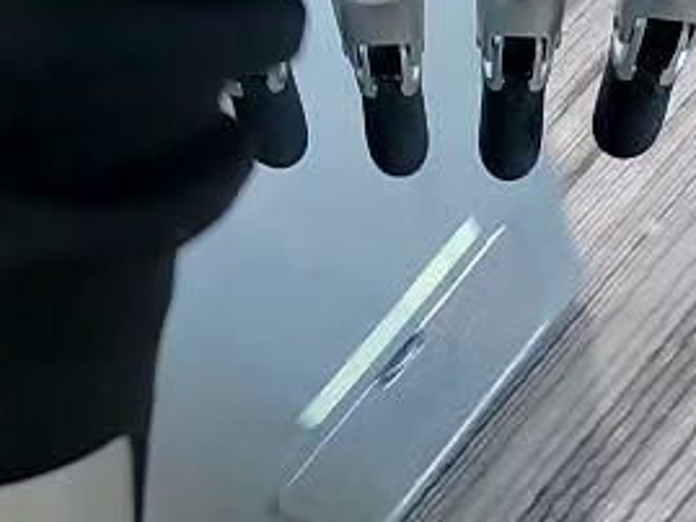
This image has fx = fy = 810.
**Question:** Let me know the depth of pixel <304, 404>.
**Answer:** 24.6 cm

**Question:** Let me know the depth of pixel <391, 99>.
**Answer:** 15.8 cm

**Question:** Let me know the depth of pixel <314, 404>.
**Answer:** 25.0 cm

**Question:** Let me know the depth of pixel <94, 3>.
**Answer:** 5.1 cm

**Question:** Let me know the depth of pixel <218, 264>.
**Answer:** 20.2 cm

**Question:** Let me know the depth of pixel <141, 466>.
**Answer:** 7.9 cm

